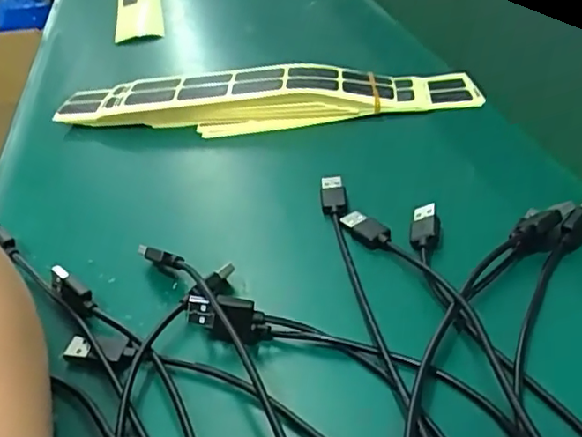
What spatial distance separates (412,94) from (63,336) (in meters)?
0.28

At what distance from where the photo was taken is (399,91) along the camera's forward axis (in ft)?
1.41

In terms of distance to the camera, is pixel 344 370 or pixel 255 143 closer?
pixel 344 370

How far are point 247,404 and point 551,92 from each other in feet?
0.98

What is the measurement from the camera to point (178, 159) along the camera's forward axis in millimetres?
430

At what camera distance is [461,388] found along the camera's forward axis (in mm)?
240

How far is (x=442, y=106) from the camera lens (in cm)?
42.9

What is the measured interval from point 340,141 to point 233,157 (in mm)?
83

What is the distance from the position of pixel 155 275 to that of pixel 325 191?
0.358 feet

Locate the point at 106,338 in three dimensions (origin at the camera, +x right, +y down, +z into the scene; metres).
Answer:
(-0.084, 0.054, 0.273)

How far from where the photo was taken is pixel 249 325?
265mm

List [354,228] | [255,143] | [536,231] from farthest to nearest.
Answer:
[255,143] > [354,228] > [536,231]

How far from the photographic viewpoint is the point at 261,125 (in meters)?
0.43

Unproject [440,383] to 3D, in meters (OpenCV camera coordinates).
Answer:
(0.060, 0.067, 0.243)

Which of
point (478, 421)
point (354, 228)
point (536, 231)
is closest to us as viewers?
point (478, 421)

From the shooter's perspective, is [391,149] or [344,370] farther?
[391,149]

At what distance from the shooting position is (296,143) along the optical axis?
1.335ft

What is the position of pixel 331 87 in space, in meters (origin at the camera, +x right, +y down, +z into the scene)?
(0.029, -0.093, 0.429)

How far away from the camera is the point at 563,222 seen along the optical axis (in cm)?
29.2

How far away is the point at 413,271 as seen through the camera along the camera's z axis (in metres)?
0.29

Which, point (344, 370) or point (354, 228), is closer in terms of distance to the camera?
point (344, 370)

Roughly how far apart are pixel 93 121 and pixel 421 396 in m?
0.32

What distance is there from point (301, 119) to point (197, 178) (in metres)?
0.09
